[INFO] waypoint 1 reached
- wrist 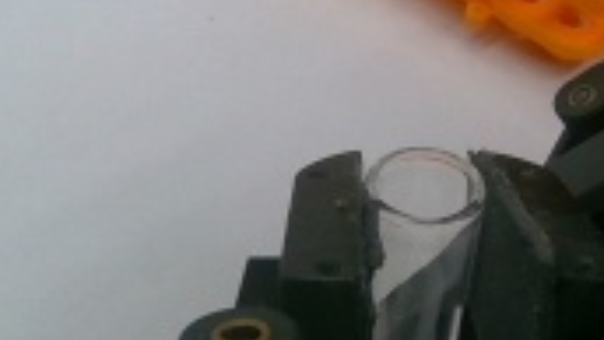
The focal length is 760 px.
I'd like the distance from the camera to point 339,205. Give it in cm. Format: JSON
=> {"result_cm": 9.5}
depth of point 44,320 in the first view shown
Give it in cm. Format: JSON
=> {"result_cm": 23.7}
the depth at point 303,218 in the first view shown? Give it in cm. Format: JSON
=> {"result_cm": 9.2}
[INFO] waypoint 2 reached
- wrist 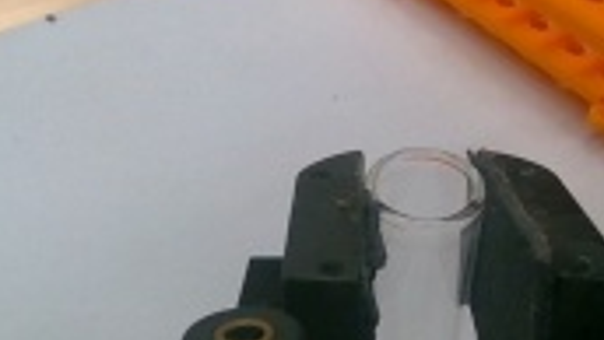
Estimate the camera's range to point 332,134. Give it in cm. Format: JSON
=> {"result_cm": 32.9}
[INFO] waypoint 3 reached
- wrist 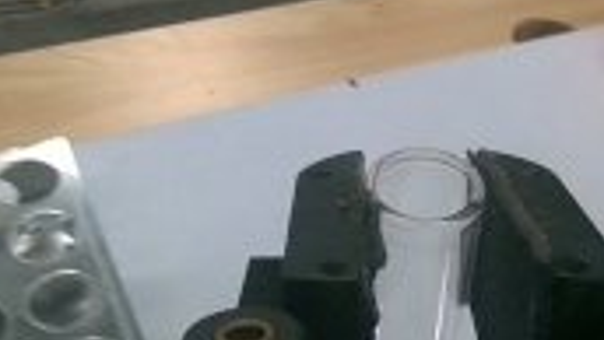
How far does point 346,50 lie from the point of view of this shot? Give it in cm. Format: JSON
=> {"result_cm": 44.2}
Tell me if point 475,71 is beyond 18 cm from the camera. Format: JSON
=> {"result": true}
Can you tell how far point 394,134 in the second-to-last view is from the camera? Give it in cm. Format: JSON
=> {"result_cm": 33.1}
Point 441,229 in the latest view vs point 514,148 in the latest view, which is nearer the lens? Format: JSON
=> {"result": "point 441,229 in the latest view"}
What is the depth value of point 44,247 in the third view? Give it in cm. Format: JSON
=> {"result_cm": 21.4}
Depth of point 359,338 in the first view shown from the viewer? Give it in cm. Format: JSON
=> {"result_cm": 8.1}
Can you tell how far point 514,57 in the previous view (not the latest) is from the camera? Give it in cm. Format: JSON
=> {"result_cm": 37.2}
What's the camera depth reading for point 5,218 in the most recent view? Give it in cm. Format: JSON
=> {"result_cm": 21.9}
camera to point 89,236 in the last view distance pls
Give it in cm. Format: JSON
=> {"result_cm": 21.8}
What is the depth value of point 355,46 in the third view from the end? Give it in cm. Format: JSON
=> {"result_cm": 33.4}
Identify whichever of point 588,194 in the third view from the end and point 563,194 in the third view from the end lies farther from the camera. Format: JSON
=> {"result": "point 588,194 in the third view from the end"}
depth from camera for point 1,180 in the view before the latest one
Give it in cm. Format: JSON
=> {"result_cm": 30.2}
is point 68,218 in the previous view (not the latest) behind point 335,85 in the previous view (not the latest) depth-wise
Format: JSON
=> {"result": false}
